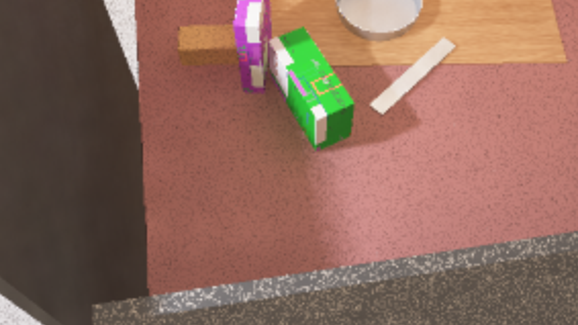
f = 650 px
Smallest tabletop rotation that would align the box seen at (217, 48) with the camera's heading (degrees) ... 90
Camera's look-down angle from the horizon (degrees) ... 62
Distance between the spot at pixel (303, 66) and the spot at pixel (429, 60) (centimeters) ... 23.3
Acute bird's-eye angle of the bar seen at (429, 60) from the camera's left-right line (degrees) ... 45
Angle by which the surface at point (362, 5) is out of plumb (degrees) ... 90
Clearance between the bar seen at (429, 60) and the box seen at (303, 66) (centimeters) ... 5.2
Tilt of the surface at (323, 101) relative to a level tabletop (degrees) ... 1
